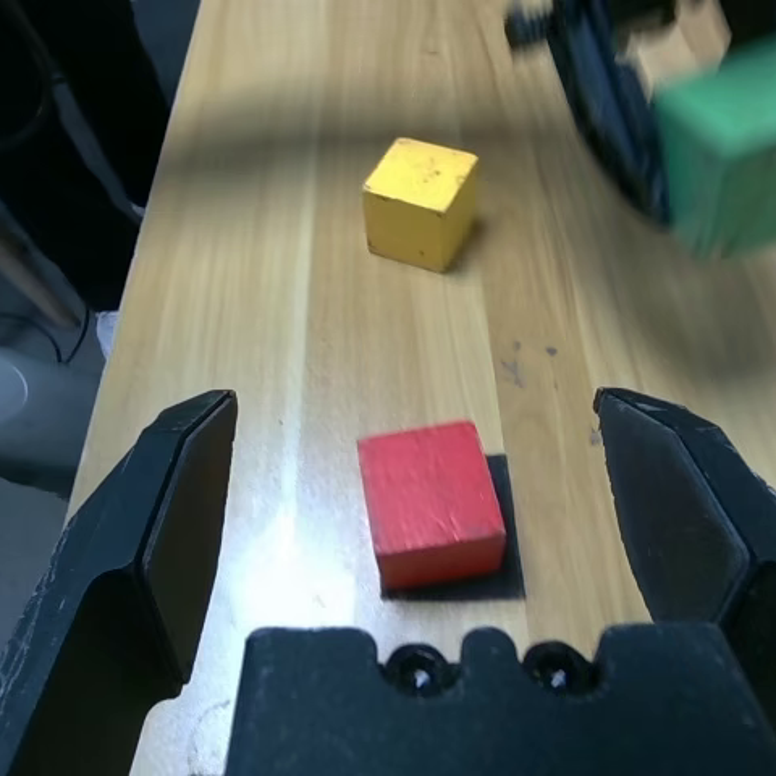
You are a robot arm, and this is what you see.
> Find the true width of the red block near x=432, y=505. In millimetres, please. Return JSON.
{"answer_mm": 37}
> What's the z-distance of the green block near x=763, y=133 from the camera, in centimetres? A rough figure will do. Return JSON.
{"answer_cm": 17}
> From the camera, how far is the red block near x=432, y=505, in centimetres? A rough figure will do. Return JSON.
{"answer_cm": 19}
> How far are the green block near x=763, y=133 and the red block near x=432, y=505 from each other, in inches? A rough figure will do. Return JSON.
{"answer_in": 5}
